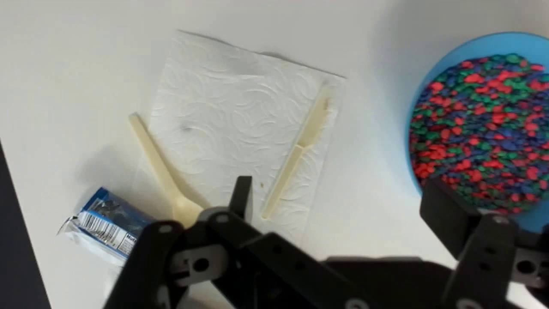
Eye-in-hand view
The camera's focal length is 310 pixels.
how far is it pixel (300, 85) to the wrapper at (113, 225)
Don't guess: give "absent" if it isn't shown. Roughly 22.7 cm.
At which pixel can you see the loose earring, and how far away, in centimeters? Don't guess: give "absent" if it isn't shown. absent
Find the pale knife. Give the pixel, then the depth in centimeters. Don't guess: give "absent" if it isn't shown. (296, 152), 32.1 cm
